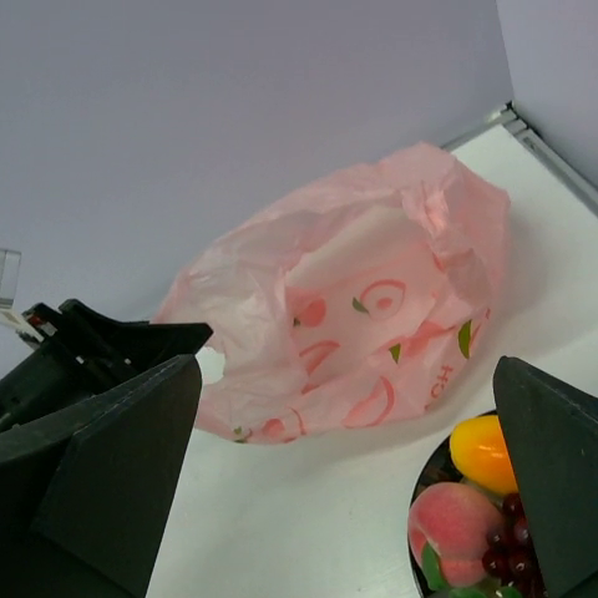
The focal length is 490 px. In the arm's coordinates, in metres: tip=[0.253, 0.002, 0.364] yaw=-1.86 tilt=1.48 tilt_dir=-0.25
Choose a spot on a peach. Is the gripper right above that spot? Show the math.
Peach: pixel (455, 528)
Where the gripper would land: (505, 532)
Gap right in the image ≈ -0.035 m
Gap up in the image ≈ 0.003 m
Image right, in the arm's axes = (cos(yaw), sin(yaw)) = (cos(-1.86), sin(-1.86)) = (-0.285, -0.958)
Image up, in the arm's axes = (-sin(yaw), cos(yaw)) = (0.958, -0.285)
Move = gap right · image right + gap up · image up = -0.035 · (-0.285, -0.958) + 0.003 · (0.958, -0.285) = (0.013, 0.033) m
Target = tip + move = (0.253, 0.002) + (0.013, 0.033) = (0.266, 0.035) m
Length of the move = √(0.013² + 0.033²) = 0.035 m
Lined up (within 0.02 m)? 0.035 ≥ 0.02, so no
